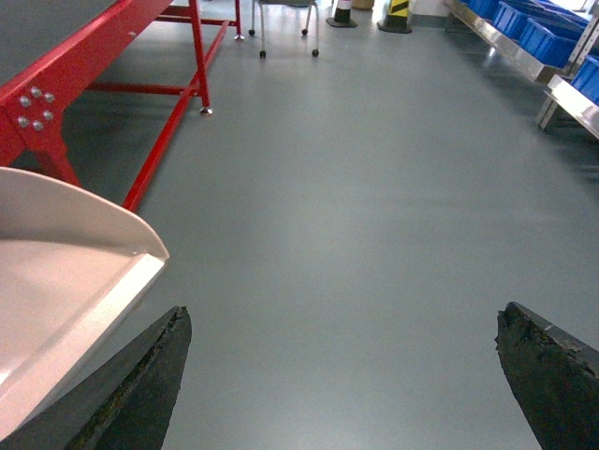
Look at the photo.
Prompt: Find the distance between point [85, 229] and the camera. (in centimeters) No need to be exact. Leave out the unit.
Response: 27

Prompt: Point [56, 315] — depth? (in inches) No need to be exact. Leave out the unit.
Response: 10

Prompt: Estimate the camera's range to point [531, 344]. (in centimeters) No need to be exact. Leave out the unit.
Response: 9

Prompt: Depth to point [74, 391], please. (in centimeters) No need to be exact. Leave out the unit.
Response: 7

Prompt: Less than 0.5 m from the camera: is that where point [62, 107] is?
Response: no

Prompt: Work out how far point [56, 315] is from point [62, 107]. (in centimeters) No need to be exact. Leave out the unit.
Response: 81

